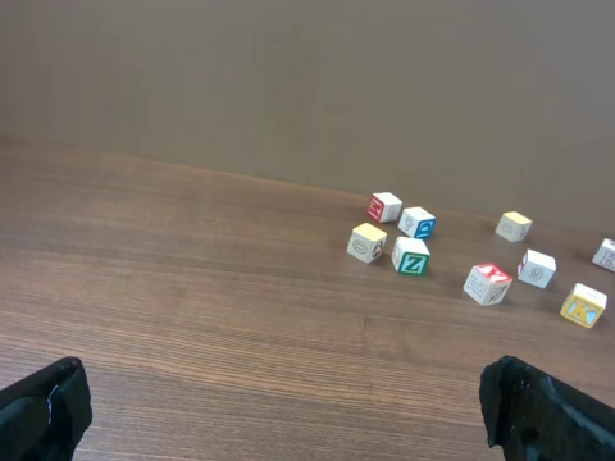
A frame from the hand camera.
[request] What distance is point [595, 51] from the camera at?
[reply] Somewhere near 539 mm.
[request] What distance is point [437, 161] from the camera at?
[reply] Somewhere near 612 mm.
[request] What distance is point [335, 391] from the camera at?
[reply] Somewhere near 308 mm.
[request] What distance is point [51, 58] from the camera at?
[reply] Somewhere near 542 mm.
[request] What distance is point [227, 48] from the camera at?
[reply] Somewhere near 536 mm.
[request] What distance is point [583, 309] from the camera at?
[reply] Somewhere near 434 mm.
